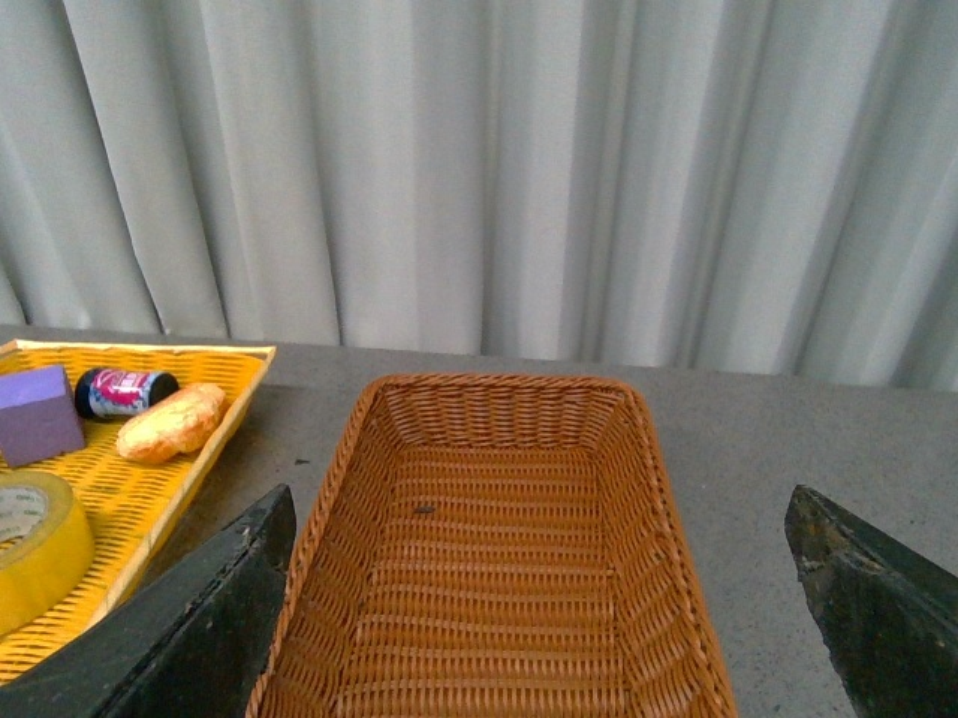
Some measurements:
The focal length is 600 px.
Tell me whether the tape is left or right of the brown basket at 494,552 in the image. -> left
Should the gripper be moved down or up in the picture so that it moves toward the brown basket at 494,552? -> down
